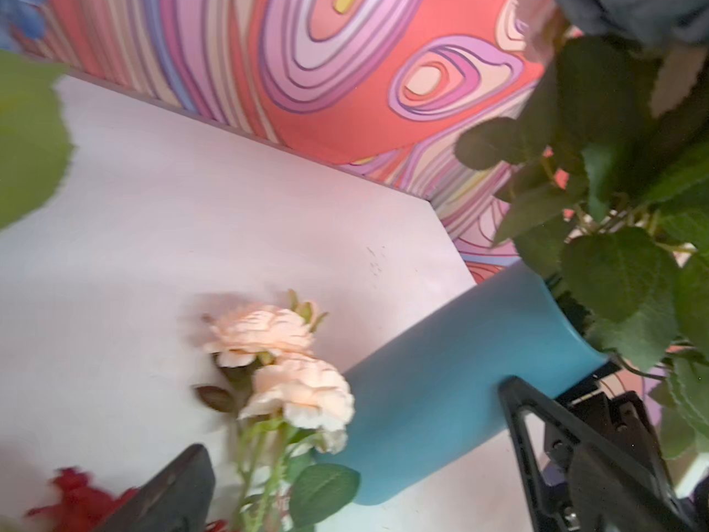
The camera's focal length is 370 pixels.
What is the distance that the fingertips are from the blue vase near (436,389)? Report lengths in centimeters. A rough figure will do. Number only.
15

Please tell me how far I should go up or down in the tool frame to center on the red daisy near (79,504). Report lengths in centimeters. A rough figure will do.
7 down

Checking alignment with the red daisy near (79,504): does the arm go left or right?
left

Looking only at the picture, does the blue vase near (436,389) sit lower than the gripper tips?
no

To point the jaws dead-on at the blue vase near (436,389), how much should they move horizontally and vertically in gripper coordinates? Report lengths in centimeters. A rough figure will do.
3 right, then 9 down

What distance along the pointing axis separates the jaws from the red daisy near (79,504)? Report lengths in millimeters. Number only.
35

